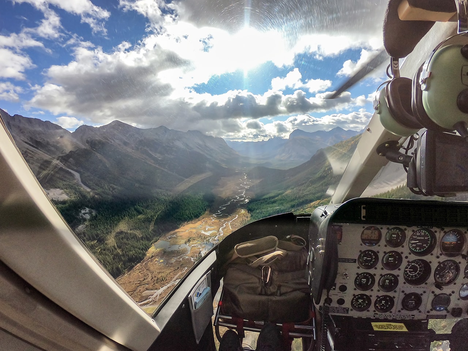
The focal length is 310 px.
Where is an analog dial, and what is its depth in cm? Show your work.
Position in the image: (422, 242)
Edge pixels: (412, 252), (432, 230)
Apparent size = √((432 − 412)² + (252 − 230)²) = 30 px
Actual size ≈ 8.1 cm
Depth = focal length × actual size ÷ apparent size = 310 × 8.1 ÷ 30 = 83.7 cm
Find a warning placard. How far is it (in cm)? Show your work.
Position in the image: (388, 327)
Edge pixels: (372, 325), (407, 329)
Apparent size = √((407 − 372)² + (329 − 325)²) = 35 px
Actual size ≈ 10.0 cm
Depth = focal length × actual size ÷ apparent size = 310 × 10.0 ÷ 35 = 88.6 cm
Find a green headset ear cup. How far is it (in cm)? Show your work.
Position in the image: (419, 106)
Edge pixels: (412, 77), (431, 130)
Apparent size = √((431 − 412)² + (130 − 77)²) = 56 px
Actual size ≈ 9.3 cm
Depth = focal length × actual size ÷ apparent size = 310 × 9.3 ÷ 56 = 51.5 cm
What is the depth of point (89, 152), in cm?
52.9
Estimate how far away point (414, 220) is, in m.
0.799
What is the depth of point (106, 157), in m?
0.557
